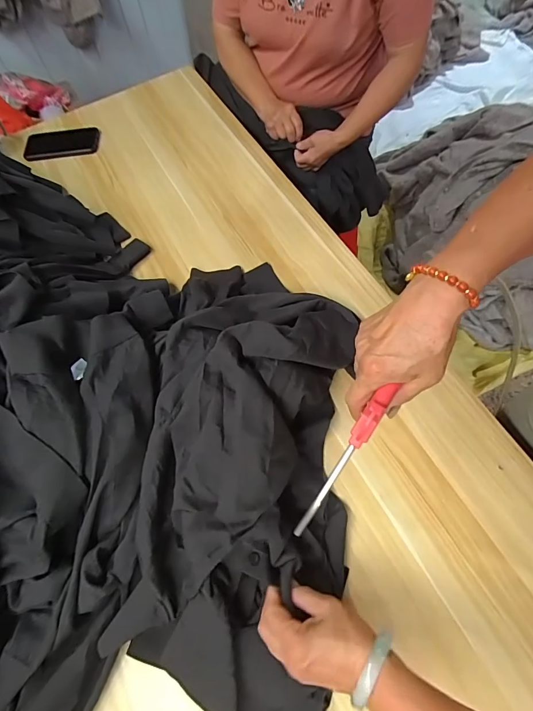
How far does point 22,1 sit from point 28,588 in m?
1.670

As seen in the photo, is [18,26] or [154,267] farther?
[18,26]

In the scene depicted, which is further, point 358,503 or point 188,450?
point 358,503

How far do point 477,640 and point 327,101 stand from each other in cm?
98.1

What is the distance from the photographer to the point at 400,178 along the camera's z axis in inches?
55.43

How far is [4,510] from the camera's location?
0.404 meters

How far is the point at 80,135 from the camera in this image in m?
0.804

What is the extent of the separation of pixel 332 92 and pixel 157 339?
0.692m

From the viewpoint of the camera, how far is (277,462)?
42.6 centimetres

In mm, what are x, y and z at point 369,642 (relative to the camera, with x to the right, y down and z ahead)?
(91, 255, 333)

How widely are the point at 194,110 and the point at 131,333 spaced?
615 mm

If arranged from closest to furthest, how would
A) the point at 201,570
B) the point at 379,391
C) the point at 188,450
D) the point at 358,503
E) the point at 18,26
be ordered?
the point at 379,391, the point at 201,570, the point at 188,450, the point at 358,503, the point at 18,26

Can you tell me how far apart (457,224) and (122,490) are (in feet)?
4.005

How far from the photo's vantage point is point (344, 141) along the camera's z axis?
804 millimetres

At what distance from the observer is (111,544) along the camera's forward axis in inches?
15.88

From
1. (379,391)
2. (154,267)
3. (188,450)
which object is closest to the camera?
(379,391)

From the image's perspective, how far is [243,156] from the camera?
75.8cm

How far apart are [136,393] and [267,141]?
678 millimetres

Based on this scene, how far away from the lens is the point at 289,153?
0.869 m

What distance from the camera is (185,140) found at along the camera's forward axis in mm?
799

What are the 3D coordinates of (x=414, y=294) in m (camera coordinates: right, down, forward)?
(0.128, -0.053, 0.324)

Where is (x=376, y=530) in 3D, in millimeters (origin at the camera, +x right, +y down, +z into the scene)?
(135, 215, 461)

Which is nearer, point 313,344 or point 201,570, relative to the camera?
point 201,570
